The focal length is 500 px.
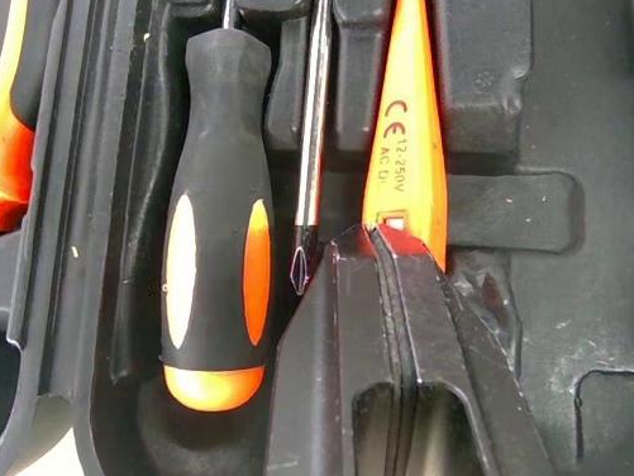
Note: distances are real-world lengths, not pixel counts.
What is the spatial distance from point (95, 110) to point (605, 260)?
0.391 ft

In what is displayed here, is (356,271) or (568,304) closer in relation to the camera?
(356,271)

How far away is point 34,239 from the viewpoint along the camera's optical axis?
0.105m

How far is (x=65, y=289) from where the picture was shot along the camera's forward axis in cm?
10.6

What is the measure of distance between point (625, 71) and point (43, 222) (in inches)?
5.40

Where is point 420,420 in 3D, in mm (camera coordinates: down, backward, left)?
(22, -61, -13)

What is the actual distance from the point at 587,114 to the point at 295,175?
71mm

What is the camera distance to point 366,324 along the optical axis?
0.210ft

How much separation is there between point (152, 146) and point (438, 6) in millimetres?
70

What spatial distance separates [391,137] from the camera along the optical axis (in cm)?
10.4

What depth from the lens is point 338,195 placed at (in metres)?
0.120

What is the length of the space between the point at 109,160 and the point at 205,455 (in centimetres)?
6.9

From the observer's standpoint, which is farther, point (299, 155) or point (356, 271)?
point (299, 155)

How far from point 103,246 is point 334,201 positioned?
0.052 m

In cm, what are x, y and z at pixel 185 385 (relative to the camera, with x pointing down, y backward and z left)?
(3.0, -10.2, 2.7)

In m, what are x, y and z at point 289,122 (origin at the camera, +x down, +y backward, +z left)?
(-0.026, -0.112, 0.006)

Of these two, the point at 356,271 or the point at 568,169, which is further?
the point at 568,169

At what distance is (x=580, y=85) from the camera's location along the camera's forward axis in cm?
11.6

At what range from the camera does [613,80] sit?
0.115 m

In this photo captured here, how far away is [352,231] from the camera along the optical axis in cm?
9.6

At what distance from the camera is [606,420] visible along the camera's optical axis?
0.354 feet
